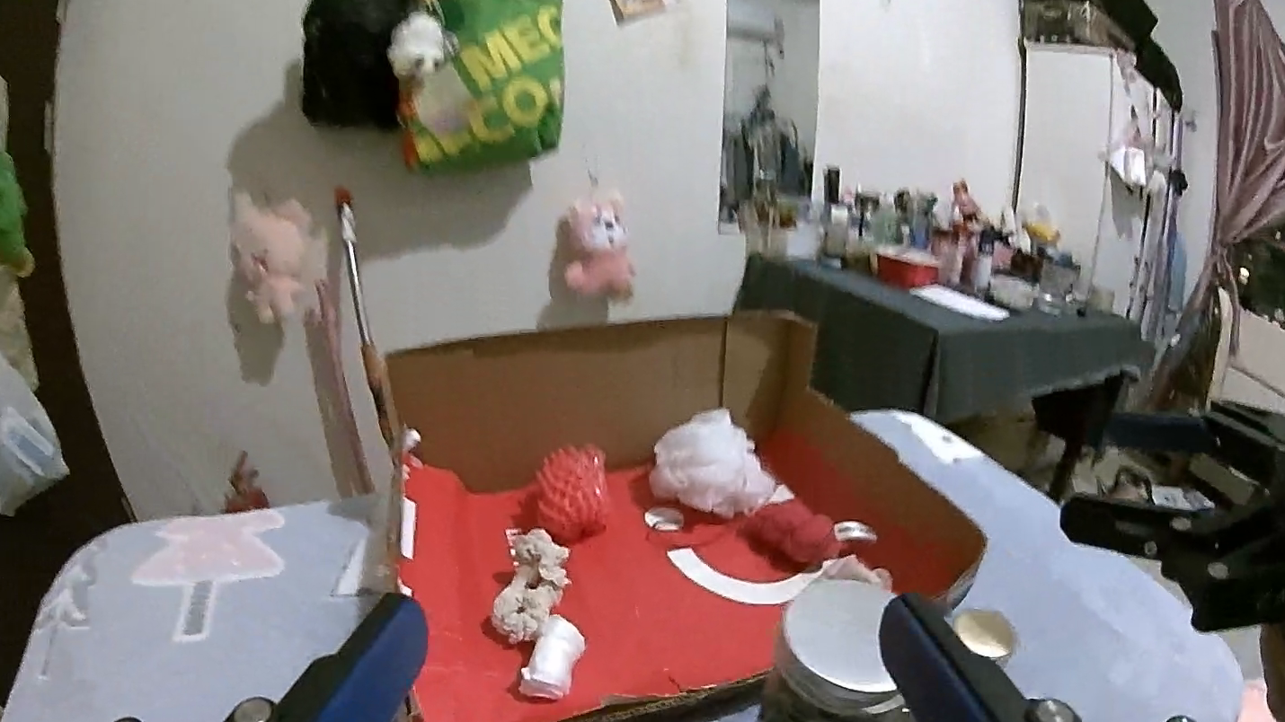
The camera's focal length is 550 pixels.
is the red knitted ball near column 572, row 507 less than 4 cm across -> no
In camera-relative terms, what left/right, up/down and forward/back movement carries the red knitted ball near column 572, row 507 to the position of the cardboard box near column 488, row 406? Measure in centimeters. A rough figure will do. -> 7 to the left, then 7 up, then 4 forward
